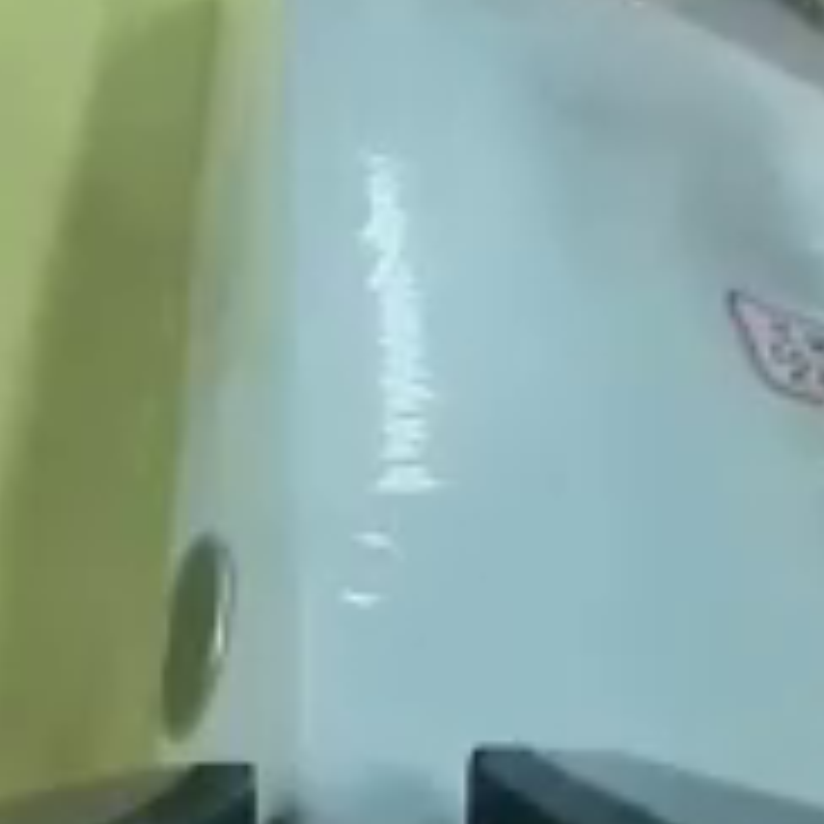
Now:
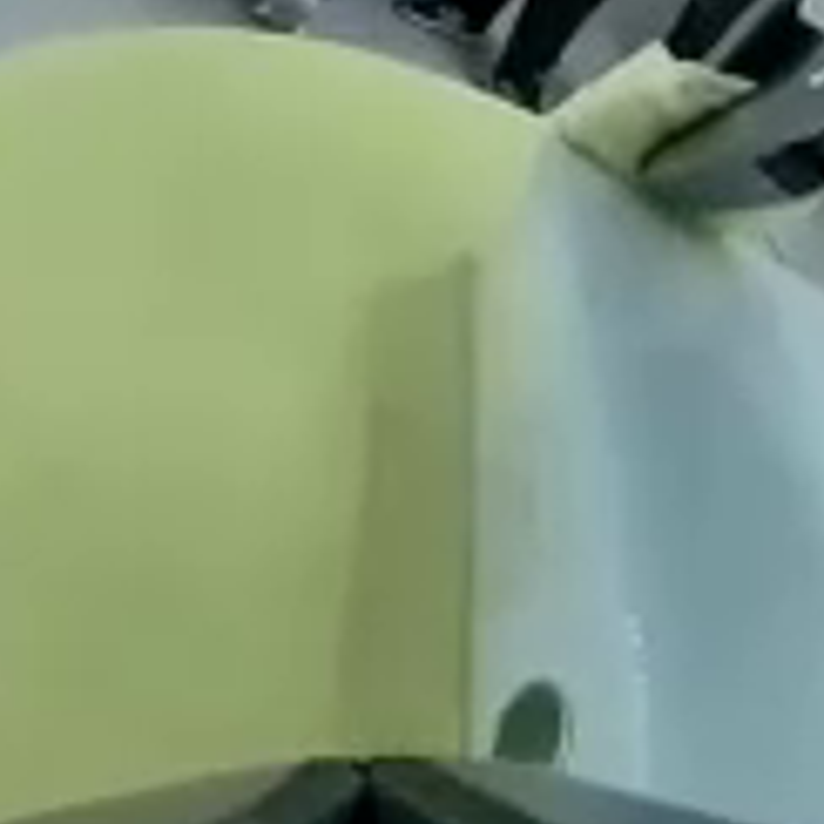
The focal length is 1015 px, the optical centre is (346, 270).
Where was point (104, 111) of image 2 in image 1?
out of view
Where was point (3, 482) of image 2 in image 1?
out of view
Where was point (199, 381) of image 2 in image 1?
out of view
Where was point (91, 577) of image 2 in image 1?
out of view
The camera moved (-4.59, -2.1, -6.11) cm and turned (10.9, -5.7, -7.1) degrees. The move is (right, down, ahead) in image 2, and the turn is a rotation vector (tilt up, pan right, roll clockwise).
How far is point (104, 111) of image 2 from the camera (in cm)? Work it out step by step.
In image 1: out of view, so can't triangulate
Estimated depth ≈ 34.6 cm
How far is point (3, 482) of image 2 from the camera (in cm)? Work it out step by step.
In image 1: out of view, so can't triangulate
Estimated depth ≈ 21.6 cm
